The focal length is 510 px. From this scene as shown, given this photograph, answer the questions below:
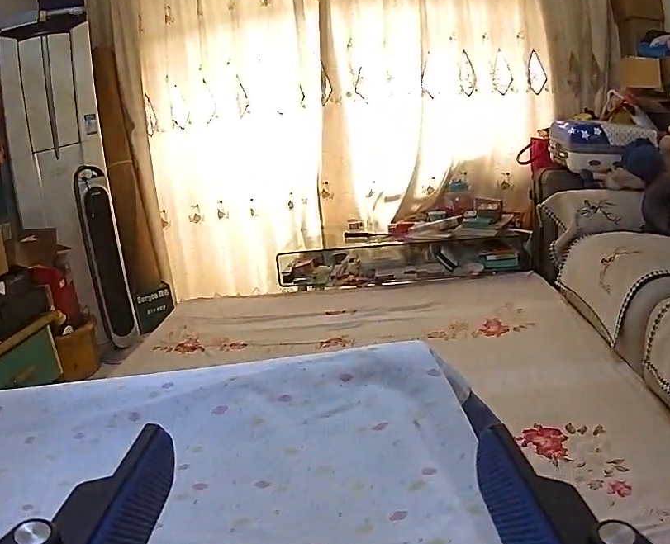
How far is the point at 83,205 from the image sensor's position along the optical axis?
219.8 cm

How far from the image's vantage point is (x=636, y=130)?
6.395ft

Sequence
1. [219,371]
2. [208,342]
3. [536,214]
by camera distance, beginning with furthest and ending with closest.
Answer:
[536,214], [208,342], [219,371]

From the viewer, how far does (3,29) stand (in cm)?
200.9

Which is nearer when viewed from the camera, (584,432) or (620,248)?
(584,432)

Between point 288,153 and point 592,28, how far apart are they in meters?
1.875

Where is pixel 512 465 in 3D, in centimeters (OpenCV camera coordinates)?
(3.7, 4.0, 9.6)

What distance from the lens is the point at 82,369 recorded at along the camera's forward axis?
2162mm

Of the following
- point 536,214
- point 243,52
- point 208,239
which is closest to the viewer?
point 536,214

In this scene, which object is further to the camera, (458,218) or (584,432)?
(458,218)

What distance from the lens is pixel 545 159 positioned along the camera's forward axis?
2.379 meters

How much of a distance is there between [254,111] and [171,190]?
0.665 m

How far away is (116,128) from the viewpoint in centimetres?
262.9

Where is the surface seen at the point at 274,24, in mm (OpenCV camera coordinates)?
(-322, -1362, 2541)

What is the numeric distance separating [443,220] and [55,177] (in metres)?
2.015

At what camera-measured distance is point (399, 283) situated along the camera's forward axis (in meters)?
2.443

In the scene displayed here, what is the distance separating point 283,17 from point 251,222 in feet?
3.849

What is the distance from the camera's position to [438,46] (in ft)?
8.223

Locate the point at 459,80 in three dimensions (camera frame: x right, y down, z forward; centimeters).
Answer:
(66.9, -103.5, 254.5)

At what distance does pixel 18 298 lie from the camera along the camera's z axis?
1866 mm

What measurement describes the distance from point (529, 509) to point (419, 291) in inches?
87.52

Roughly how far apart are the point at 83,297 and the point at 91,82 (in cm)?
113.5
